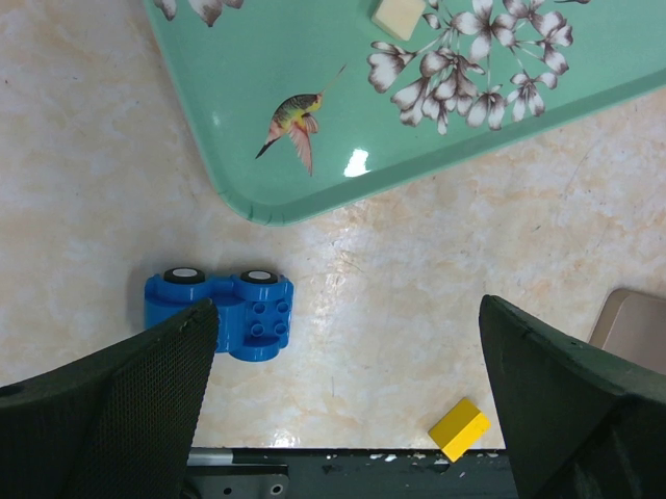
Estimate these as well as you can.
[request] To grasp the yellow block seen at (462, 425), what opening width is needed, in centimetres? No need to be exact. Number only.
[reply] 3
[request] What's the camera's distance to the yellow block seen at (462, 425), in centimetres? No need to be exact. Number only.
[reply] 41
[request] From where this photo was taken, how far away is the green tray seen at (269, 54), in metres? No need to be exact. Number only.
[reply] 0.28
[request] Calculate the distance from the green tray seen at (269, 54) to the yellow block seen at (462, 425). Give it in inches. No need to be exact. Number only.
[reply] 14
